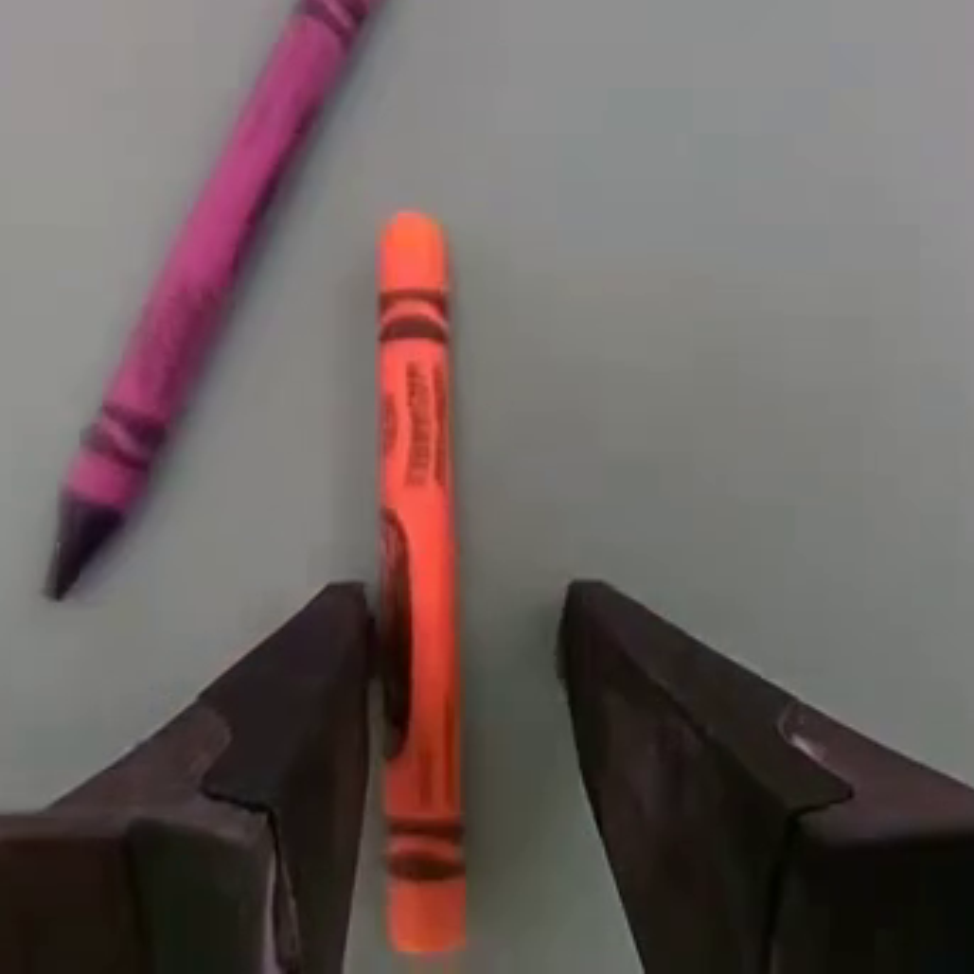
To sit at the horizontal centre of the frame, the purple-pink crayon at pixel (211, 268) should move right.
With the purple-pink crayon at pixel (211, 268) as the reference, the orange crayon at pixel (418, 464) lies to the right in the picture.
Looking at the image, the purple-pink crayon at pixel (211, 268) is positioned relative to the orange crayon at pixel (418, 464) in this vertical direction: up.
